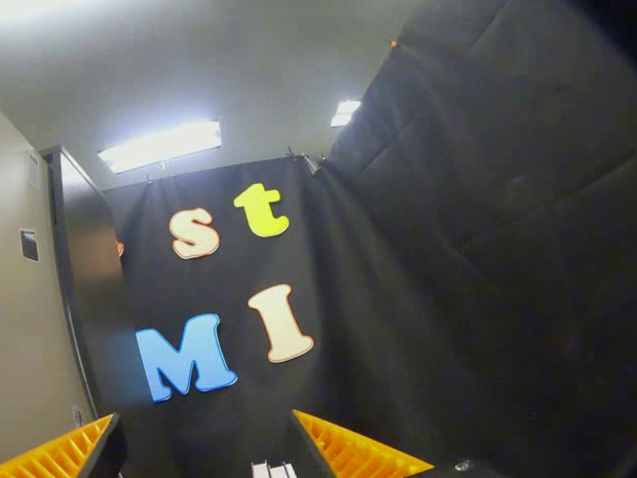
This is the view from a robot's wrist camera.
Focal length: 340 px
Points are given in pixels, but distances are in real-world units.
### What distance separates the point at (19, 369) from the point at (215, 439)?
around 80.2 cm

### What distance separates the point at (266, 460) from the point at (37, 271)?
around 91.4 cm

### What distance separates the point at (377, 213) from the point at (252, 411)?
around 81.0 cm

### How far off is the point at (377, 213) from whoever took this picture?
around 108.7 cm

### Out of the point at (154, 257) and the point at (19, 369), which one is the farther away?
the point at (154, 257)

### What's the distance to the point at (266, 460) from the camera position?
around 78.7 cm

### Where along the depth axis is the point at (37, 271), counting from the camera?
around 26.4 cm

